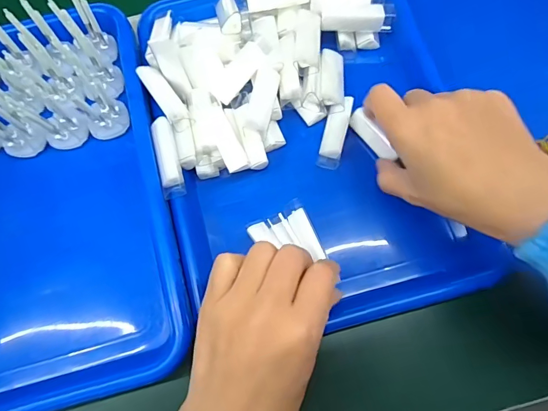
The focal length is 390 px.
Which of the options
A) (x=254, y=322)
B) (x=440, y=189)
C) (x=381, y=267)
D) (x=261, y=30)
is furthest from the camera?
(x=261, y=30)

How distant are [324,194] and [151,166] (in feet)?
0.483

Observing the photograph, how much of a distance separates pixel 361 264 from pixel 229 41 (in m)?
0.224

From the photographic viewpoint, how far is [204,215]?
1.115 feet

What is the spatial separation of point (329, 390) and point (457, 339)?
124 mm

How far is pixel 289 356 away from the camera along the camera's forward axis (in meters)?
0.216

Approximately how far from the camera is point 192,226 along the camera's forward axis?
0.324 metres

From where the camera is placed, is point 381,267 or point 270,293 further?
point 381,267

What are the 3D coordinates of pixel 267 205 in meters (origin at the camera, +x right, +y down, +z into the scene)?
(-0.006, 0.000, 0.349)

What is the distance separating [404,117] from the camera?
0.862 ft

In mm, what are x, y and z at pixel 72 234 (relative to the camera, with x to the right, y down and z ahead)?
(-196, 28, 381)

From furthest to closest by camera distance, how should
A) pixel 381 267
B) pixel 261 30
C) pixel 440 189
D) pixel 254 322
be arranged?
pixel 261 30 → pixel 381 267 → pixel 440 189 → pixel 254 322

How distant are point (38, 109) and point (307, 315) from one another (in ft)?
0.981

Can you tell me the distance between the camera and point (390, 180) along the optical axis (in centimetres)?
29.9

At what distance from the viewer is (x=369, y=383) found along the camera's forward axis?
34.6cm

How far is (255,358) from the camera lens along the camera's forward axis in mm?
219

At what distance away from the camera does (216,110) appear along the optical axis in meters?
0.333

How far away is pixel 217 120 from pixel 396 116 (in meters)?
0.147

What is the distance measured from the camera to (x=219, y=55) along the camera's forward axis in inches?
13.50

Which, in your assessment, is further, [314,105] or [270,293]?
[314,105]

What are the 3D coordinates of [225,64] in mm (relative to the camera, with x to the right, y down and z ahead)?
(-43, -124, 345)

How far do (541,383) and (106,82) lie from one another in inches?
17.24

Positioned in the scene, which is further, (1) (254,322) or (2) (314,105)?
(2) (314,105)
